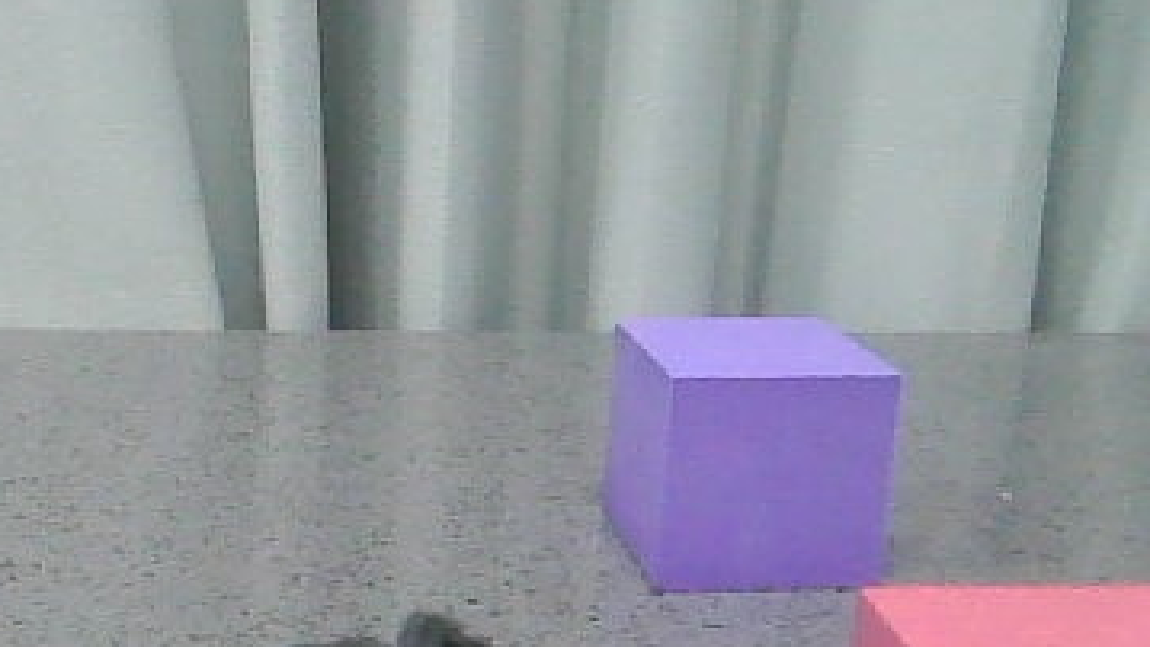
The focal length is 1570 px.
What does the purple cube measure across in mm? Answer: It measures about 79mm.
